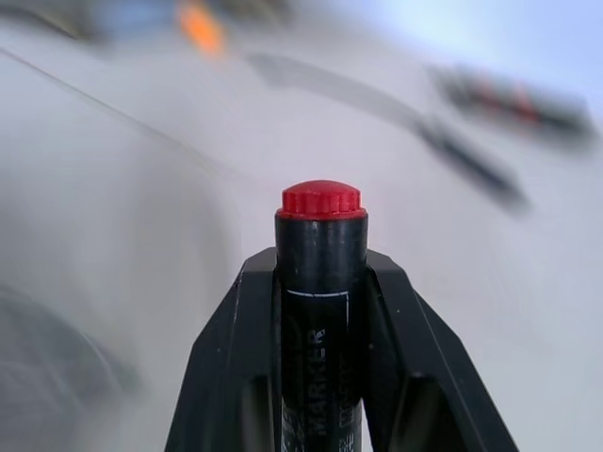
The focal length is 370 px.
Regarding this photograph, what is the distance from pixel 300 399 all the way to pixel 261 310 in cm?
2.4

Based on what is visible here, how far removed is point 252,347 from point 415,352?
0.027m

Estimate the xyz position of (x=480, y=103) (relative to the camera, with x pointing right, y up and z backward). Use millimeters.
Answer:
(230, 154, -459)

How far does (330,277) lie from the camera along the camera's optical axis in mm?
73

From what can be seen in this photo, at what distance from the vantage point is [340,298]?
74 millimetres

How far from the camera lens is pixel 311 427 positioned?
7.7 cm

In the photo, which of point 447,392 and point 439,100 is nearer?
point 447,392

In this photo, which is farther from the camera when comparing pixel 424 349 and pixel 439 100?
pixel 439 100

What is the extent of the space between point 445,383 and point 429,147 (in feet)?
1.244

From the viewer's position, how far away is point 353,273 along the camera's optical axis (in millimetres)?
75

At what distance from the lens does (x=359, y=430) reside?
0.083 metres

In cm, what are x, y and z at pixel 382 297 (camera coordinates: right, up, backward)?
(1.7, -1.4, -7.1)

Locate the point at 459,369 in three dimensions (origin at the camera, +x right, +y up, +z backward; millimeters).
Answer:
(27, -24, -61)

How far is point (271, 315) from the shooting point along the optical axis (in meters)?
0.066

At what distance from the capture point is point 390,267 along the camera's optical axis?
0.264 feet

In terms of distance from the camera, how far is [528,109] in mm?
463

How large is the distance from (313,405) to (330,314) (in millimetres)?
20

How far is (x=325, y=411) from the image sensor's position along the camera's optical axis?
7.7cm

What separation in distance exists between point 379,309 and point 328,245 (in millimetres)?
15
